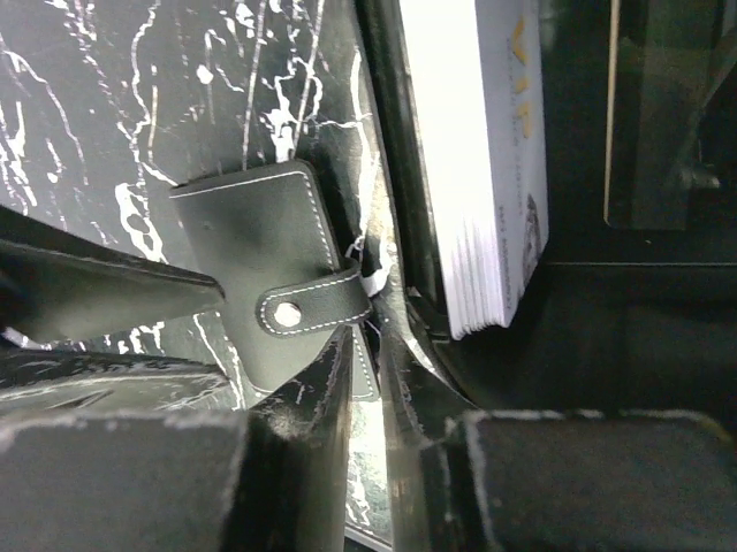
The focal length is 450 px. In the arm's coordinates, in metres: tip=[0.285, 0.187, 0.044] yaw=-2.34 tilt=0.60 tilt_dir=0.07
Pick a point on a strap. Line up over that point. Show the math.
Strap: at (334, 299)
Going straight down, the gripper lands at: (408, 293)
Error right in the image: about -0.021 m
Error up in the image: about 0.003 m
Image right, in the arm's axes = (cos(yaw), sin(yaw)) = (cos(-2.34), sin(-2.34)) = (-0.696, -0.718)
Image up, in the arm's axes = (-sin(yaw), cos(yaw)) = (0.718, -0.696)
Move = error right * image right + error up * image up = -0.021 * (-0.696, -0.718) + 0.003 * (0.718, -0.696) = (0.017, 0.013) m
Goal = tip + move = (0.285, 0.187) + (0.017, 0.013) = (0.302, 0.200) m
Distance to move = sqrt(0.017^2 + 0.013^2) = 0.021 m
Lined up to begin with (within 0.02 m)? 0.021 >= 0.02, so no
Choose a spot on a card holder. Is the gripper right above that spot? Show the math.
Card holder: at (257, 223)
Going straight down, the gripper lands at: (408, 293)
Error right in the image: about -0.057 m
Error up in the image: about 0.026 m
Image right, in the arm's axes = (cos(yaw), sin(yaw)) = (cos(-2.34), sin(-2.34)) = (-0.696, -0.718)
Image up, in the arm's axes = (-sin(yaw), cos(yaw)) = (0.718, -0.696)
Move = error right * image right + error up * image up = -0.057 * (-0.696, -0.718) + 0.026 * (0.718, -0.696) = (0.058, 0.023) m
Goal = tip + move = (0.285, 0.187) + (0.058, 0.023) = (0.343, 0.210) m
Distance to move = sqrt(0.058^2 + 0.023^2) = 0.062 m
Lined up (within 0.02 m)? 0.062 >= 0.02, so no
